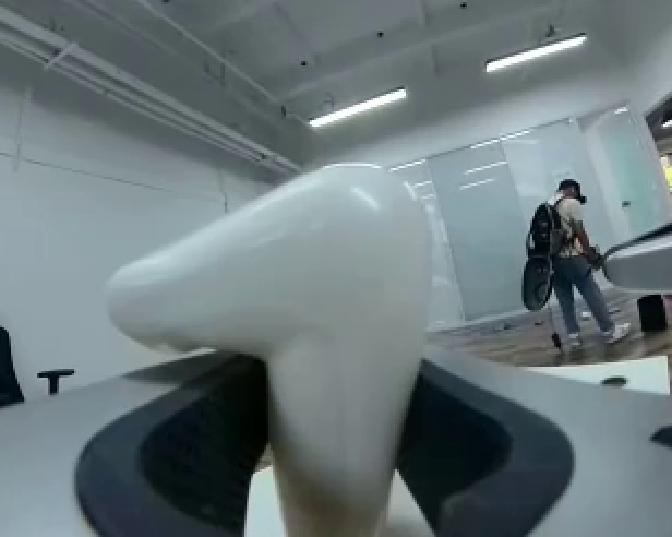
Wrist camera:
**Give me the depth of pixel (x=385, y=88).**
around 431 cm

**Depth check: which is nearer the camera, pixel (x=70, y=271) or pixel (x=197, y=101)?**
pixel (x=70, y=271)

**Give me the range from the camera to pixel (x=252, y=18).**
around 268 cm

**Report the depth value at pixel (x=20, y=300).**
around 161 cm

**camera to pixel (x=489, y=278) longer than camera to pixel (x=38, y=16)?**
yes

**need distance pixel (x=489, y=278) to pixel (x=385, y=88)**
around 308 cm

